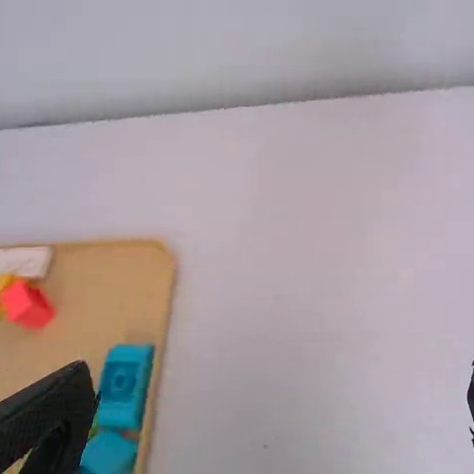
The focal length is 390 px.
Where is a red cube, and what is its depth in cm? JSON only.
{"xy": [27, 306], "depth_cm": 32.3}
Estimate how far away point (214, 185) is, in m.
0.400
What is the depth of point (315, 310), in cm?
32.2
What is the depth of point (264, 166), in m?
0.403
